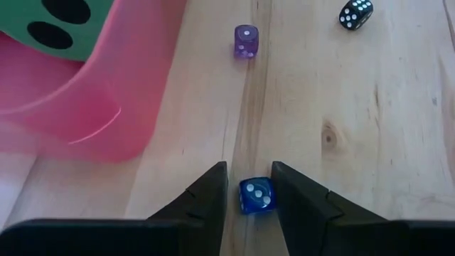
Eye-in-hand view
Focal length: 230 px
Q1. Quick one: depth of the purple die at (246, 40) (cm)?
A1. 12.5 centimetres.

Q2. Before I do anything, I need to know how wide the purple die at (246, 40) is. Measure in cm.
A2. 1.3 centimetres

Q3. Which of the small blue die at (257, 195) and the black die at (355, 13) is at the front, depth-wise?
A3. The small blue die is nearer.

